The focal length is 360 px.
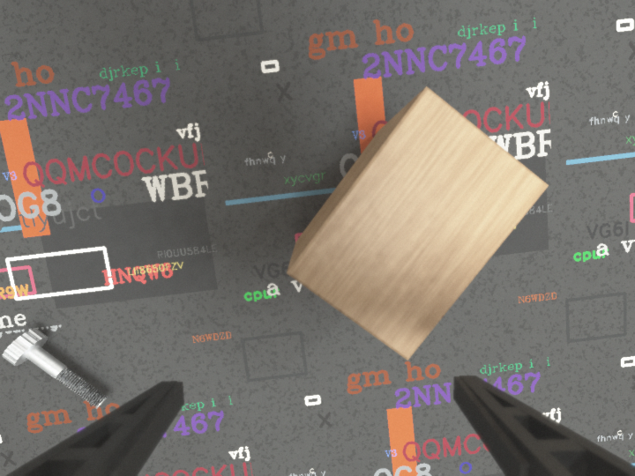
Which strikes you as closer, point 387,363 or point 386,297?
point 386,297

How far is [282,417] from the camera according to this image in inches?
8.52

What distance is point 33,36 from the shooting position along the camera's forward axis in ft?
0.615

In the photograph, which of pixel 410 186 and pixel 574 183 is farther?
pixel 574 183

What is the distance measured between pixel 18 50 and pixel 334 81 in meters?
0.168

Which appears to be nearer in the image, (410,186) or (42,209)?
(410,186)

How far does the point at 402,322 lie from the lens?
0.124 meters

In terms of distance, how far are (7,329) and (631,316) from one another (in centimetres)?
36.6

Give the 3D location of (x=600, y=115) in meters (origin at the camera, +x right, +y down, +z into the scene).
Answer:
(0.157, -0.068, 0.198)

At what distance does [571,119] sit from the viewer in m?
0.198

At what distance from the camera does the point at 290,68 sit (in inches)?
7.56

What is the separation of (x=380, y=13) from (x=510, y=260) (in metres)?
0.155

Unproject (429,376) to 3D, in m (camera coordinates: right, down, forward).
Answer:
(0.068, 0.084, 0.215)

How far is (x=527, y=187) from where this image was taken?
4.70 inches

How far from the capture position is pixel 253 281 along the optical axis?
206 mm

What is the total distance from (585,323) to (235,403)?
0.214 metres

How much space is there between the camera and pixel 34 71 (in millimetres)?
190

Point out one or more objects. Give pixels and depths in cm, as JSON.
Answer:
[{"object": "block", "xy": [413, 222], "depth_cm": 12.0}, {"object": "bolt", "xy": [50, 364], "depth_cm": 19.7}]
